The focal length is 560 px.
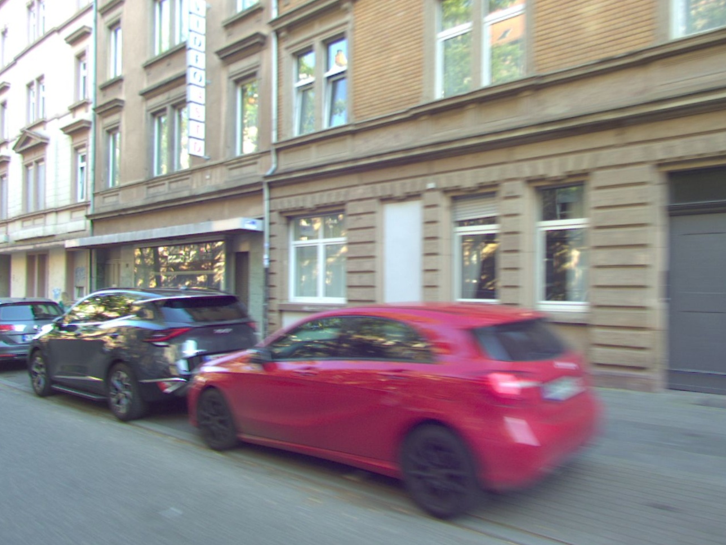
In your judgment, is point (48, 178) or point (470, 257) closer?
point (470, 257)

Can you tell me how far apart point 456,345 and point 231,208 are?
11.5 meters

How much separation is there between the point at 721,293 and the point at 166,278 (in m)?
15.0

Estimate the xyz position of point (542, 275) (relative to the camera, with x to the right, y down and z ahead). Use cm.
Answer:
(297, 5, 932)

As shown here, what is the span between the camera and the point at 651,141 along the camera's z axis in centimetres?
792

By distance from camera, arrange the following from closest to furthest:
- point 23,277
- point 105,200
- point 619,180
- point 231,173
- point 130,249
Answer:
point 619,180
point 231,173
point 130,249
point 105,200
point 23,277

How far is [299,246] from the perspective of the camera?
43.3 feet

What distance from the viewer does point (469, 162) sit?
9.80 m

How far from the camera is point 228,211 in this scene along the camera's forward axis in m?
14.6

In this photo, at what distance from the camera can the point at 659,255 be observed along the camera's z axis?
7.91m

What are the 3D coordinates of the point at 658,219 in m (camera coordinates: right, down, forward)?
(4.18, -0.72, 7.93)

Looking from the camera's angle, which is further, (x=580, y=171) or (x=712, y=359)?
(x=580, y=171)

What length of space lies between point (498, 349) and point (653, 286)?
16.9 feet

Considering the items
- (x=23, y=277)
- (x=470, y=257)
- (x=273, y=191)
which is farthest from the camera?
(x=23, y=277)

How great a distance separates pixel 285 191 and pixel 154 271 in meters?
7.92

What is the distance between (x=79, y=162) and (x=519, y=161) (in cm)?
1824

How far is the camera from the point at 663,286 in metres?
7.88

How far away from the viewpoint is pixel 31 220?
23.6m

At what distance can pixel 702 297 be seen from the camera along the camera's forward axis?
304 inches

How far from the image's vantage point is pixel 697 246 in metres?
7.79

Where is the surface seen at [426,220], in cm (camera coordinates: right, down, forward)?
(117, -93, 1040)

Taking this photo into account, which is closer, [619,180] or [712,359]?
[712,359]

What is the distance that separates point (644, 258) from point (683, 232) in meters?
0.66
